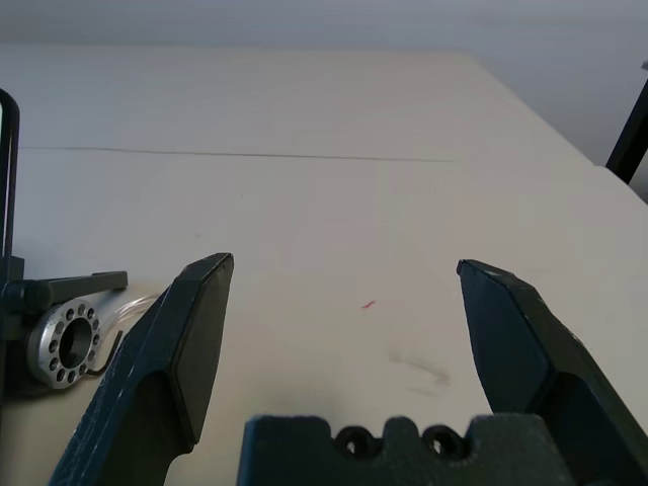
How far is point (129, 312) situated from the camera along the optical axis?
228 mm

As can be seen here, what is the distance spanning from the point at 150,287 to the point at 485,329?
20.4cm

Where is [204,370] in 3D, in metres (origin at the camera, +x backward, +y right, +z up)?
(-0.096, -0.027, -0.031)

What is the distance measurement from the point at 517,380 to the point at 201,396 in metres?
0.07

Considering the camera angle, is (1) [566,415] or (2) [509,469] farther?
(1) [566,415]

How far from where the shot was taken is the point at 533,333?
0.08 m

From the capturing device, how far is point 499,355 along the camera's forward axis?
0.10 metres

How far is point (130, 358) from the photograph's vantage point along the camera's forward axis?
0.08 metres

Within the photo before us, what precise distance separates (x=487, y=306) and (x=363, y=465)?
0.06 meters

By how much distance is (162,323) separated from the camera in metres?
0.09

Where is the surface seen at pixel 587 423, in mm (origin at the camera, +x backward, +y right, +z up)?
(-73, 50, -33)

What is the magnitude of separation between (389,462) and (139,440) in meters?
0.04

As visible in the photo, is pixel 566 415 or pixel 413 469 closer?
pixel 413 469

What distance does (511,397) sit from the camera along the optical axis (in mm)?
90

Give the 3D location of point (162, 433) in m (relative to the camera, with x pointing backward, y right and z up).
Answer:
(-0.080, -0.031, -0.039)

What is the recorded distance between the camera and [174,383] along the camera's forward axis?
78 millimetres

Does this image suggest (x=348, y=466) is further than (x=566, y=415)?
No

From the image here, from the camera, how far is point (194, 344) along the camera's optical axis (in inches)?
3.51

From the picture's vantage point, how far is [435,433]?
0.06 meters
